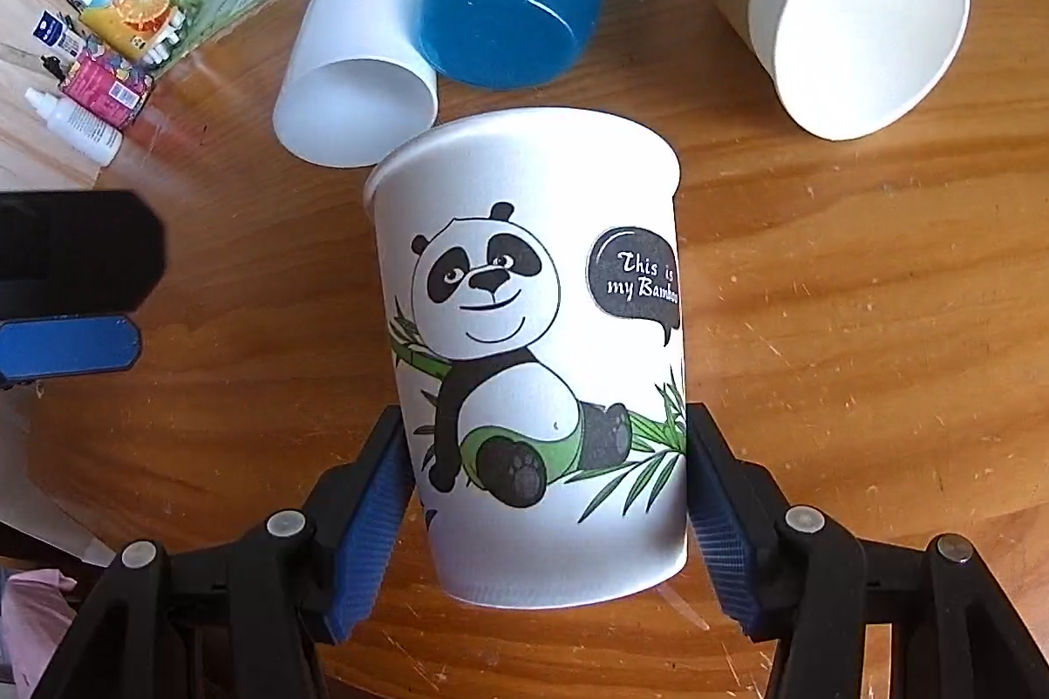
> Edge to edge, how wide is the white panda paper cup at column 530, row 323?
roughly 5.3 cm
